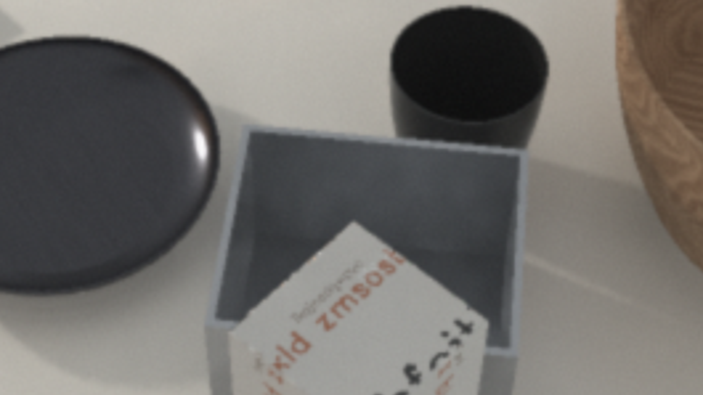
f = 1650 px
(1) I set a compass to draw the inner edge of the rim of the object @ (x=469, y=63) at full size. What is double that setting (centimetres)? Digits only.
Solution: 7
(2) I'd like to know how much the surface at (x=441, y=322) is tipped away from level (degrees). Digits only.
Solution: 0
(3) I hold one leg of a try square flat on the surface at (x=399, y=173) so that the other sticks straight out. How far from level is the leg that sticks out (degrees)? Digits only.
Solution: 0
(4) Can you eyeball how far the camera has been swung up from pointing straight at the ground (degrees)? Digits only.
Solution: 37
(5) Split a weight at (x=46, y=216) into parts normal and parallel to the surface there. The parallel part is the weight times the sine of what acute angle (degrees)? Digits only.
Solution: 0
